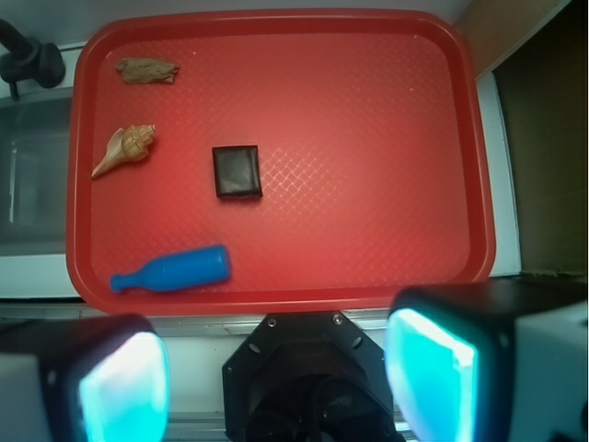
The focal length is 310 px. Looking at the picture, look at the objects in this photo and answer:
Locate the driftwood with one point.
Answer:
(146, 70)

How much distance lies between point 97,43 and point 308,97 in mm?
231

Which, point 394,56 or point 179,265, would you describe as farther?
point 394,56

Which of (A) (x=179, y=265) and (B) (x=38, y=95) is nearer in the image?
(A) (x=179, y=265)

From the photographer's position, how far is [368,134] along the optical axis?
30.7cm

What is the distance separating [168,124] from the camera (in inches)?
12.06

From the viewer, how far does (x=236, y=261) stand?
29.3cm

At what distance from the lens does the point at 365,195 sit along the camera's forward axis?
0.987ft

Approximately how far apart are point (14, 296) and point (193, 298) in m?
0.20

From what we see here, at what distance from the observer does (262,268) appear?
0.29 meters

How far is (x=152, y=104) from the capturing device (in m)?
0.31

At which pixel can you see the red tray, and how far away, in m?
(368, 110), 0.309 m

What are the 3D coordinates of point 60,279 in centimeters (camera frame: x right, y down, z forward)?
(-22.0, 5.4, 29.1)

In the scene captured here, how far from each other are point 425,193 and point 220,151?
0.677 ft

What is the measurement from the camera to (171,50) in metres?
0.31

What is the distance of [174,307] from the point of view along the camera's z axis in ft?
0.90

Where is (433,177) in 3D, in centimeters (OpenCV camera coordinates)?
(15.6, -4.9, 30.4)

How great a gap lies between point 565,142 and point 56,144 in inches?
19.42
